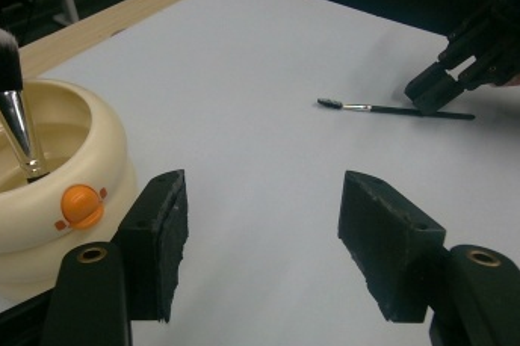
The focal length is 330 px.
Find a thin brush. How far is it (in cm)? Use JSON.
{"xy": [330, 103], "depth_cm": 34.0}
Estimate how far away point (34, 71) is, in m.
0.38
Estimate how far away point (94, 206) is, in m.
0.15
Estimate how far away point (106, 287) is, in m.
0.06
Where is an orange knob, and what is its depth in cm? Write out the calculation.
Position in the image: (80, 204)
Endpoints: (72, 186), (91, 225)
Size in the image = √((91 - 72)² + (225 - 186)²) = 43 px
Actual size ≈ 2.0 cm
Distance from the camera = focal length × actual size / size in the image = 330 × 2.0 / 43 = 15.3 cm
